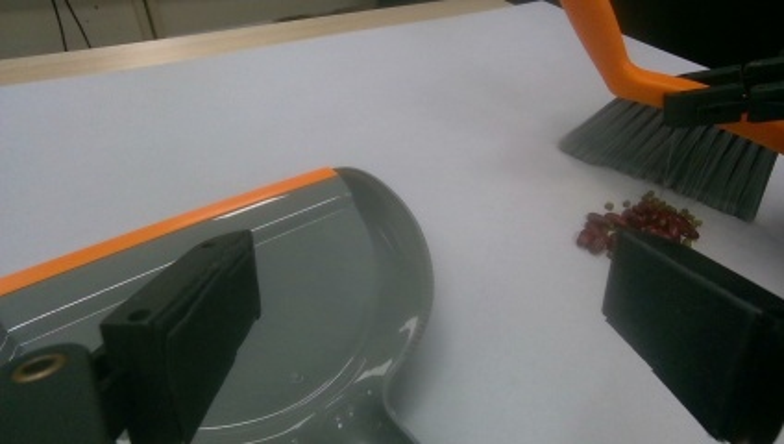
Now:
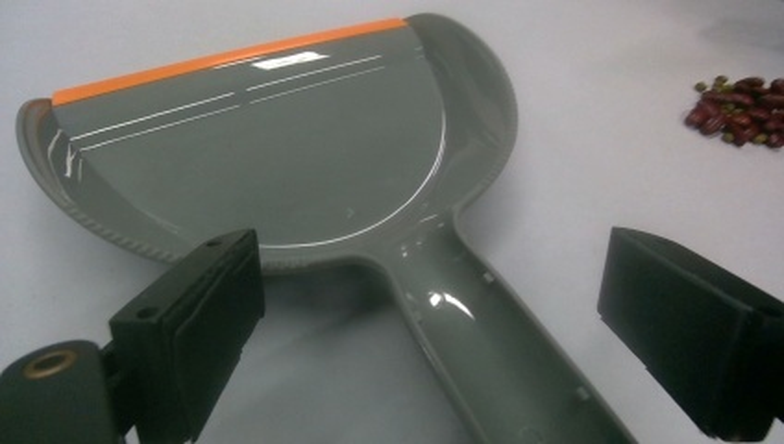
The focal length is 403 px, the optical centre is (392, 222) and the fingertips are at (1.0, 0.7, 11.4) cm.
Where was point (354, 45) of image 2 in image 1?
[297, 196]
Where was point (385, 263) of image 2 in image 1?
[324, 435]
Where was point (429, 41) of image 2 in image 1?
[358, 190]
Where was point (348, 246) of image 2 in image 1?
[292, 419]
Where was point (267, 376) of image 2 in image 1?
out of view
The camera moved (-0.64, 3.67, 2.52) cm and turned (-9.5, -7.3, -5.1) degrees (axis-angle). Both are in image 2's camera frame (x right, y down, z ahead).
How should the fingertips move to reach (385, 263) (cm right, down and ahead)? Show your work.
Match in image 1: (324, 435)
Lens distortion: small
Without the rotation = (324, 435) rotated by (9.5, 7.3, 5.1) degrees = (365, 349)
Parallax in y = 349 - 263 = 86 px
Pixels from centre = 349 - 222 = 127 px
Depth = (focal length * move down - pixels from centre * move ahead) / parallax = (403 * 3.67 - 127 * 2.52) / 86 = (1479.01 - 320.04) / 86 = 1158.97 / 86 = 13.5 cm
Right of the camera = (x - centre x) * depth / focal length = (385 - 392) * 13.5 / 403 = -0.2 cm
Down from the camera = (y - centre y) * depth / focal length = (263 - 222) * 13.5 / 403 = 1.4 cm
From the fingertips = (right, down, depth) - fingertips = (-0.2, 1.4, 13.5) - (1.0, 0.7, 11.4) = (-1.2, 0.7, 2.1) cm
Would closing now pinch that exact spot? no
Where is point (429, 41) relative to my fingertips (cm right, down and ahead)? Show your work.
Match in image 1: (358, 190)
Lens distortion: small
Without the rotation = (358, 190) rotated by (9.5, 7.3, 5.1) degrees = (415, 121)
Parallax in y = 121 - 41 = 80 px
Pixels from centre = 121 - 222 = -101 px
Depth = (focal length * move down - pixels from centre * move ahead) / parallax = (403 * 3.67 - (-101) * 2.52) / 80 = (1479.01 - (-254.52)) / 80 = 1733.53 / 80 = 21.7 cm
Right of the camera = (x - centre x) * depth / focal length = (429 - 392) * 21.7 / 403 = 2.0 cm
Down from the camera = (y - centre y) * depth / focal length = (41 - 222) * 21.7 / 403 = -9.7 cm
From the fingertips = (right, down, depth) - fingertips = (2.0, -9.7, 21.7) - (1.0, 0.7, 11.4) = (1.0, -10.4, 10.3) cm
Would closing now pinch that exact spot? no
